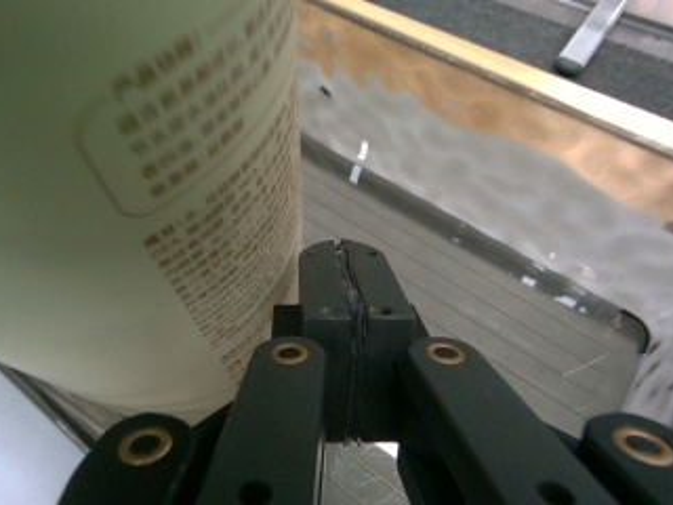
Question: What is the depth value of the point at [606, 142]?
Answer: 5.8 inches

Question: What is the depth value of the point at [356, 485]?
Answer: 6.2 inches

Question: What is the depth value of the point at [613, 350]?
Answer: 7.3 inches

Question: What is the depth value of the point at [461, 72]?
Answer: 6.1 inches

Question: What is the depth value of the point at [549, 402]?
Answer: 6.9 inches

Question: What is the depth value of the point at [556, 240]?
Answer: 7.4 inches

